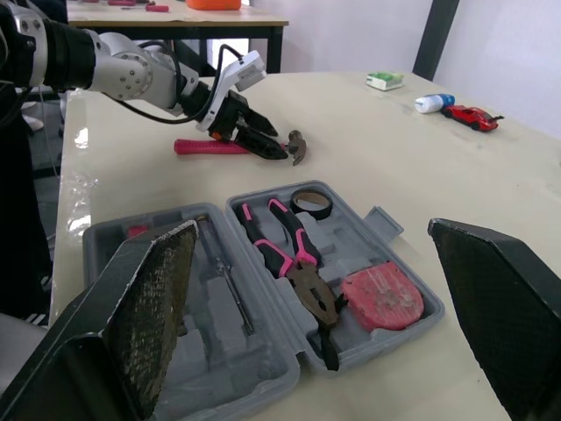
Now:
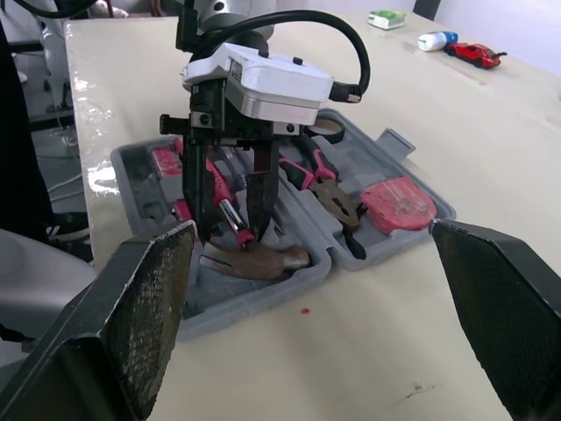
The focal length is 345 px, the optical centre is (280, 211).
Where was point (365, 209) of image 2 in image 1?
[345, 301]
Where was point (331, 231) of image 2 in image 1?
[305, 331]
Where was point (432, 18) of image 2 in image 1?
[431, 79]
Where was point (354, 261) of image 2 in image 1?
[326, 372]
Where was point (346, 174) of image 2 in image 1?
[330, 257]
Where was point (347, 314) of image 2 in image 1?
out of view
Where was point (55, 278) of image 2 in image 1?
[21, 357]
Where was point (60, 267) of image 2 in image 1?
[29, 344]
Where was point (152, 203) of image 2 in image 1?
hidden
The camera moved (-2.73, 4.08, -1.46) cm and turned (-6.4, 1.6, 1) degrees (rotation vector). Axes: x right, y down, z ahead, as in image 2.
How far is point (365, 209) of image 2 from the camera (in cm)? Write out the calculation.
Match in image 1: (345, 301)
Lens distortion: small
With the camera's turn undone = (345, 301) rotated by (6.4, -1.6, -1) degrees = (335, 259)
Parallax in y = 259 - 209 = 50 px
Pixels from centre = 259 - 211 = 48 px
Depth = (focal length · move down - pixels from centre · move ahead) / parallax = (345 · 4.08 - 48 · (-1.46)) / 50 = (1407.6 - (-70.08)) / 50 = 1477.68 / 50 = 29.6 cm
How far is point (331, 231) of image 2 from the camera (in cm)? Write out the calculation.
Match in image 1: (305, 331)
Lens distortion: small
With the camera's turn undone = (305, 331) rotated by (6.4, -1.6, -1) degrees = (296, 289)
Parallax in y = 289 - 231 = 58 px
Pixels from centre = 289 - 211 = 78 px
Depth = (focal length · move down - pixels from centre · move ahead) / parallax = (345 · 4.08 - 78 · (-1.46)) / 58 = (1407.6 - (-113.88)) / 58 = 1521.48 / 58 = 26.2 cm
